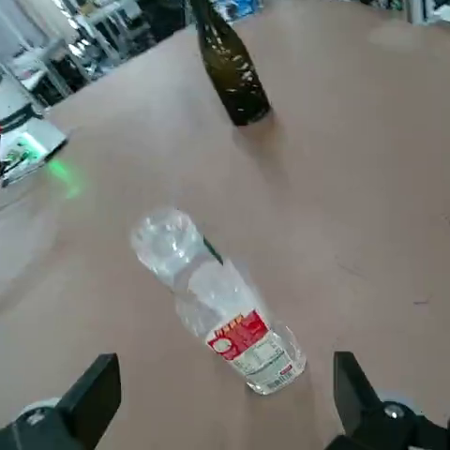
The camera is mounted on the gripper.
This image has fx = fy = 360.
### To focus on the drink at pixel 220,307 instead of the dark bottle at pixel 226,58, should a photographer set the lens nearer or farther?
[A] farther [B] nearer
[B]

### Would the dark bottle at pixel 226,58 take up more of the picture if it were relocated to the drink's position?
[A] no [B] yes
[B]

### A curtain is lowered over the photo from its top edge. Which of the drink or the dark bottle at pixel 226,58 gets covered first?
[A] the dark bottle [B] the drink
[A]

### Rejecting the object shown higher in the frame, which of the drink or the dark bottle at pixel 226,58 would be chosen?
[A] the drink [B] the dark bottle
[A]

